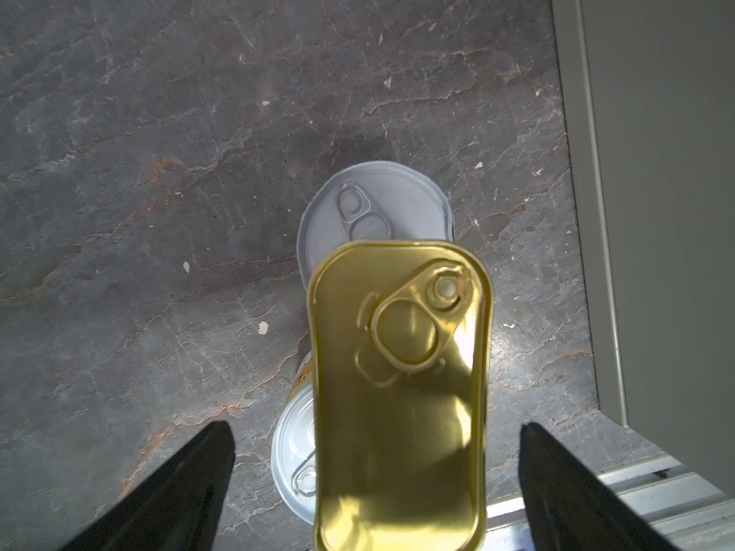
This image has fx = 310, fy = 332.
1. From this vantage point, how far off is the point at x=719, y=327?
13.7 cm
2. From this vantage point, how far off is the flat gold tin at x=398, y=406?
9.4 cm
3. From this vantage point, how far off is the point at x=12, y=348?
19.6 cm
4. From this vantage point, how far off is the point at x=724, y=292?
13.2 cm
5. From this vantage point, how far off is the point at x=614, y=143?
17.0 cm
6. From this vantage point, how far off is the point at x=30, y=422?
20.1 cm
